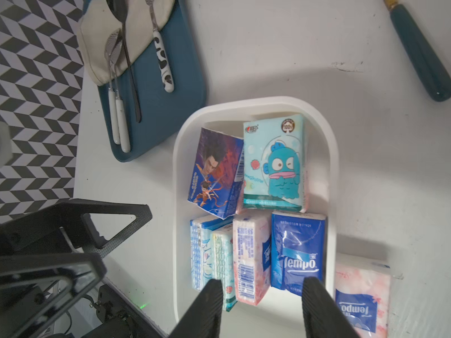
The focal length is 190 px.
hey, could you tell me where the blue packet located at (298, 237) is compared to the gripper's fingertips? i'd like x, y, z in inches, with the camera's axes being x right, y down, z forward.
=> (1.5, -0.1, 2.5)
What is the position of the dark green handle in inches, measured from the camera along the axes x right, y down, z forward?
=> (5.6, -2.8, 5.6)
